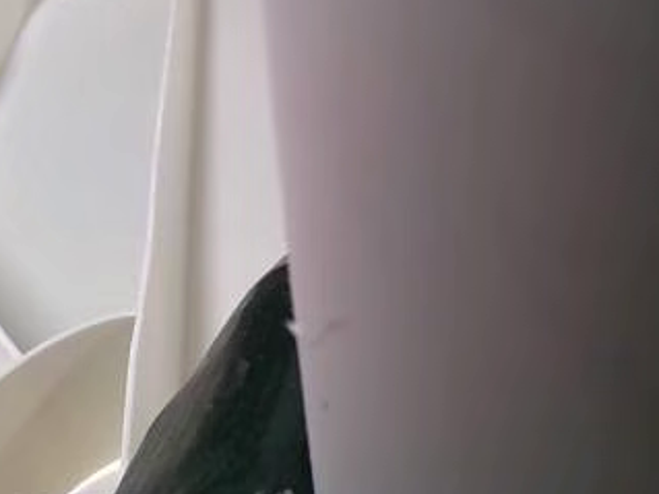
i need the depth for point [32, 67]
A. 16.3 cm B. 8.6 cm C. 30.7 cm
C.
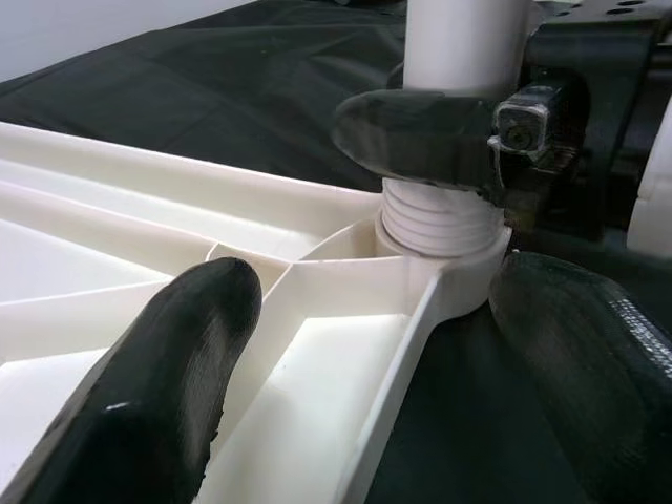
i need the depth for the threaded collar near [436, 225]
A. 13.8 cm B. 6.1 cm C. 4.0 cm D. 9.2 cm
A.
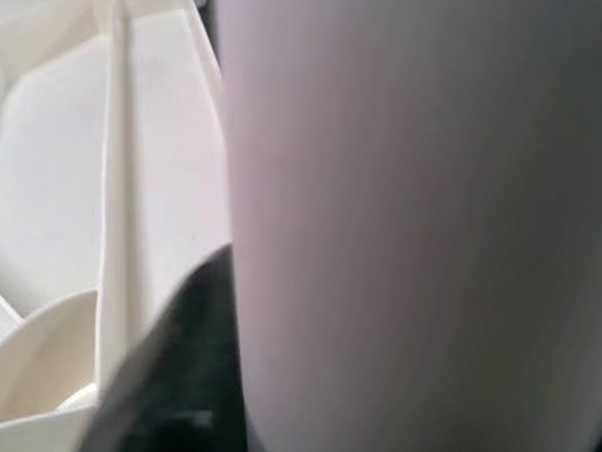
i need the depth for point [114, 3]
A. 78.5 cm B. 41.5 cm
B.
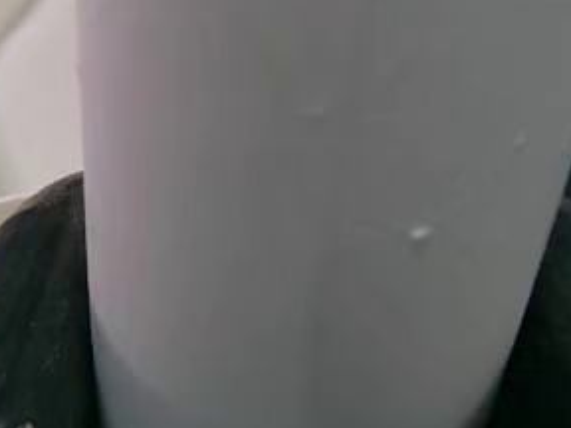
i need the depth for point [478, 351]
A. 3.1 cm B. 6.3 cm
B.
